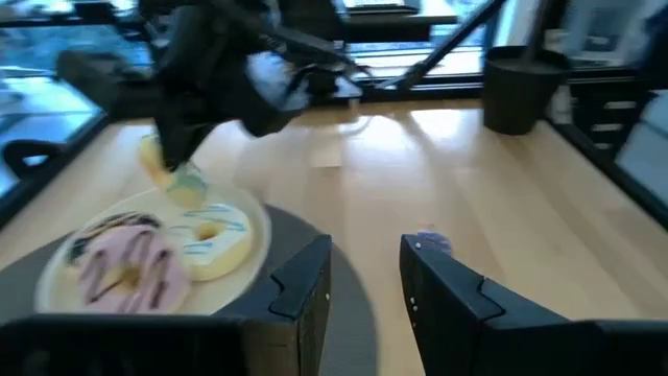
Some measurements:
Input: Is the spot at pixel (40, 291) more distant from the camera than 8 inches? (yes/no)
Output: yes
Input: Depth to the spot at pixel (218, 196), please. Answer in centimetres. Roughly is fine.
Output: about 36 centimetres
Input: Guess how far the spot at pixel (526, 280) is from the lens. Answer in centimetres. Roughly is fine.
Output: about 30 centimetres
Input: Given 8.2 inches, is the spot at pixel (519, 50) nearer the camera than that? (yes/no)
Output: no
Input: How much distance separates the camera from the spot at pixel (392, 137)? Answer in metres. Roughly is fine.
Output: about 0.50 metres
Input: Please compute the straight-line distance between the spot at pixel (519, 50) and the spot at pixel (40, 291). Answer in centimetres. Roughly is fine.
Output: about 65 centimetres
